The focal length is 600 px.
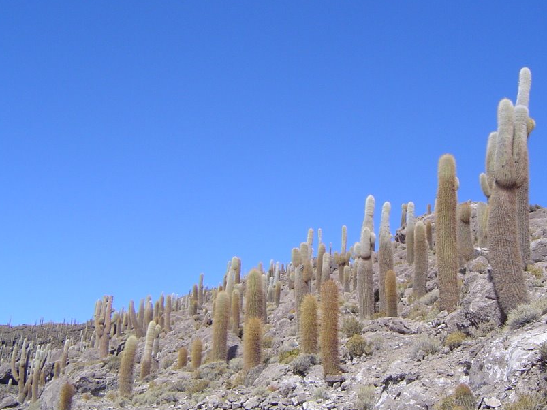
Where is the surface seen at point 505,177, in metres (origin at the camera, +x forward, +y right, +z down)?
(14.87, 5.80, -0.69)

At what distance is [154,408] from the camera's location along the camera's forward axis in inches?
836

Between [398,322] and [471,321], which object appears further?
[398,322]

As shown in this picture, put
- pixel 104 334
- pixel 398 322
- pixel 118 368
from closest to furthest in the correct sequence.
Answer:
pixel 398 322 → pixel 118 368 → pixel 104 334

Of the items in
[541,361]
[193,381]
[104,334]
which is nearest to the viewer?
[541,361]

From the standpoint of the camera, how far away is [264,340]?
2548 centimetres

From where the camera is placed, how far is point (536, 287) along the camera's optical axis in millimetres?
15315

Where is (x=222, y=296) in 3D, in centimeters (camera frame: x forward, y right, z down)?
(2533, -213, 384)

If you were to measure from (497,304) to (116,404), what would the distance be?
16.7 meters

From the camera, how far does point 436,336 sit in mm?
15557

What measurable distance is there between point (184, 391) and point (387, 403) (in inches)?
439

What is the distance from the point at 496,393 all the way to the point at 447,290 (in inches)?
268

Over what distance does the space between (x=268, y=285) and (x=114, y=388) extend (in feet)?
39.2

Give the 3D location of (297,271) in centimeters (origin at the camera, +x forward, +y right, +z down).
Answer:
(2638, 105, 291)

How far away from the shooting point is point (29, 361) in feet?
167

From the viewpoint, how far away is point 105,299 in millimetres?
48359

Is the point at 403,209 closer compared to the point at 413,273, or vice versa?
the point at 413,273

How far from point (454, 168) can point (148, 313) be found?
99.5 feet

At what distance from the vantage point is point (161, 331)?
40.6 metres

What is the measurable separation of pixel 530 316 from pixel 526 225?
602 centimetres

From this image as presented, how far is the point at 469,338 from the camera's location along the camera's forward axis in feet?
46.9

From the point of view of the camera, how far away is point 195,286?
4401 cm

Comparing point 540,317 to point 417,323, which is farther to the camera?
point 417,323
